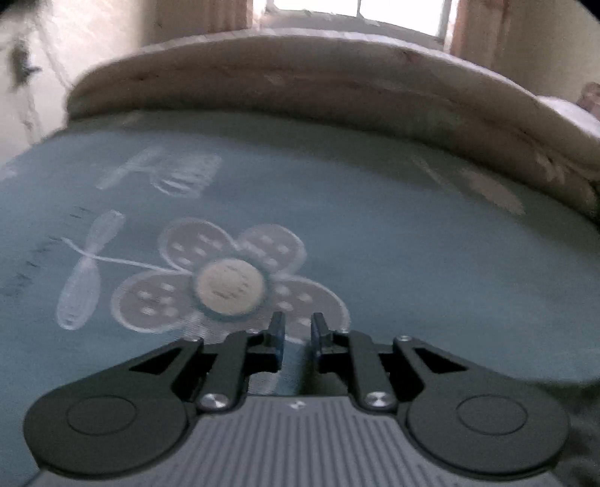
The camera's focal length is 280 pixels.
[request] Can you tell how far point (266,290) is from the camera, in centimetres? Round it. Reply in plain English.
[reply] From the lens, point (266,290) is about 21 cm away.
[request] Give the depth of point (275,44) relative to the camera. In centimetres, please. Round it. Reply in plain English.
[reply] The range from the camera to point (275,44) is 48 cm.
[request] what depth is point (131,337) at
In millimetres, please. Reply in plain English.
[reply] Point (131,337) is at a depth of 166 mm.
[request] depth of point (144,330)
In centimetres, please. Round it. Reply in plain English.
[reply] Looking through the camera, point (144,330) is about 17 cm away.
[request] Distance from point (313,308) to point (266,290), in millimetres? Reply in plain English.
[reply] Point (313,308) lies at a distance from point (266,290) of about 39 mm.
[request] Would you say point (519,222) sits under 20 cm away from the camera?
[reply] No
